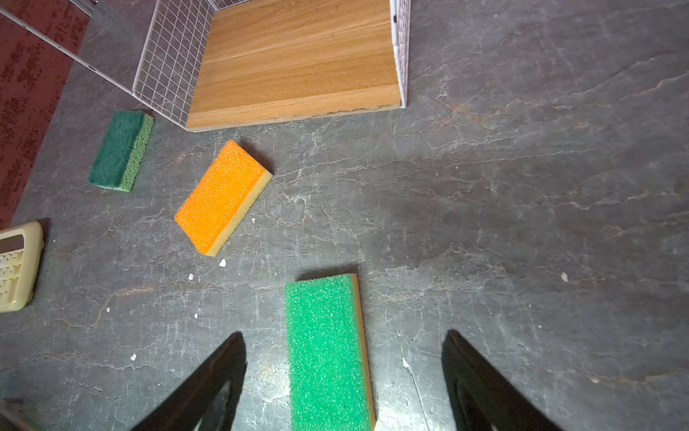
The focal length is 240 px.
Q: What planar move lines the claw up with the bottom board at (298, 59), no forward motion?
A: 4.8 cm to the left, 10.7 cm up.
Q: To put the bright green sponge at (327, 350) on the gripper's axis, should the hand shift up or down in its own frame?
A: Down.
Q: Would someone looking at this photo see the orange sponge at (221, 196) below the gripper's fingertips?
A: No.
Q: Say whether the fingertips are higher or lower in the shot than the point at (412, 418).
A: Higher.
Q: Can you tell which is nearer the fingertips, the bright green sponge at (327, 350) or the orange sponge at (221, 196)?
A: The bright green sponge.
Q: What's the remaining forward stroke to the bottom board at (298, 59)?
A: 28.3 cm.
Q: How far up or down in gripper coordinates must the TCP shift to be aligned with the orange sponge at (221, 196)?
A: 2.6 cm down.
